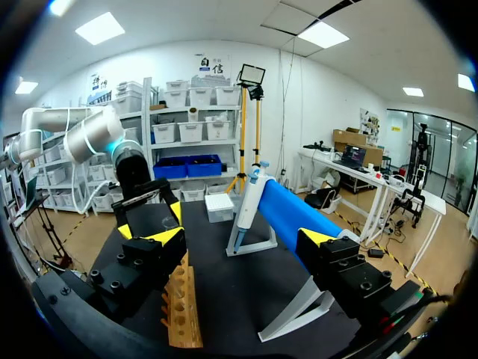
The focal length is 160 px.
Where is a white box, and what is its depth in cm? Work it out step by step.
Location: (219, 206)
Edges: (207, 209), (233, 205)
Apparent size = sqrt((233 - 207)**2 + (209 - 205)**2) = 26 px
Real size ~ 10.6 cm
Distance = focal length * real size / apparent size = 160 * 10.6 / 26 = 65.2 cm
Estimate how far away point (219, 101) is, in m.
1.71
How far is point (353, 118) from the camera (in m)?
2.94
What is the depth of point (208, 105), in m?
1.69
